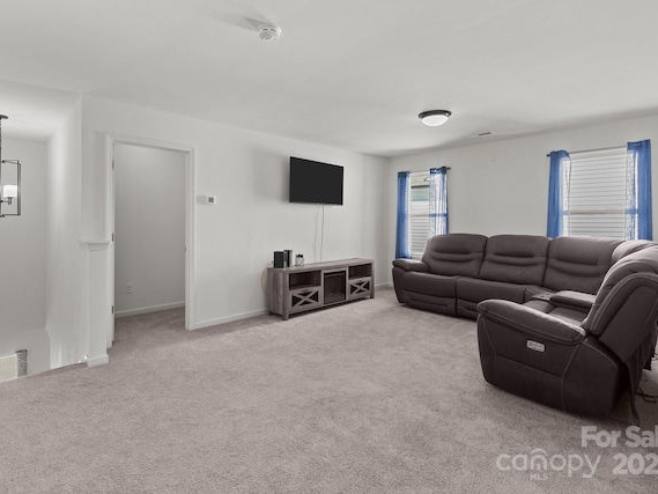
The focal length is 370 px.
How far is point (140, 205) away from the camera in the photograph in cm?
510

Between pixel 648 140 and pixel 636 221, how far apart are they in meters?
0.91

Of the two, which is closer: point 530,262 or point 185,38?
point 185,38

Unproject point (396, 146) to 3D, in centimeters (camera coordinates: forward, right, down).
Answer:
(570, 104, -157)

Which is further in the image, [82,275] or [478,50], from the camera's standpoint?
[82,275]

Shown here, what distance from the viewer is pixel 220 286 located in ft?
14.5

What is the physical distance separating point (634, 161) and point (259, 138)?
4.46 meters

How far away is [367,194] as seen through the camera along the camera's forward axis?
6520 millimetres

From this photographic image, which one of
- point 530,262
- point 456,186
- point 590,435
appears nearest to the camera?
point 590,435

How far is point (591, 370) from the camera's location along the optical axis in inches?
83.4

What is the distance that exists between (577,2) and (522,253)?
10.6 ft

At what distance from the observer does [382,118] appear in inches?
165

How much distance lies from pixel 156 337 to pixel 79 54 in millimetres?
2665

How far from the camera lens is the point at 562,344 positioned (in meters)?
2.20

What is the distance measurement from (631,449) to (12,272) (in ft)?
23.4

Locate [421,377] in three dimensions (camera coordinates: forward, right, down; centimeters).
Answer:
(284, 72, 101)

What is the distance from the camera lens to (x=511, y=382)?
97.8 inches

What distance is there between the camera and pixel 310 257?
558 cm

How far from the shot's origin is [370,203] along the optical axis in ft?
21.7

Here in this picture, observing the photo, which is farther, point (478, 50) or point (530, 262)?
point (530, 262)

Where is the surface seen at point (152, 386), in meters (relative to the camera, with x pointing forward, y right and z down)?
(2.69, -1.29, 1.02)

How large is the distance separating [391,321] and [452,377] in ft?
5.39

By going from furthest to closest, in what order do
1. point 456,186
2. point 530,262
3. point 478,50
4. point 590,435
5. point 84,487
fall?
point 456,186, point 530,262, point 478,50, point 590,435, point 84,487
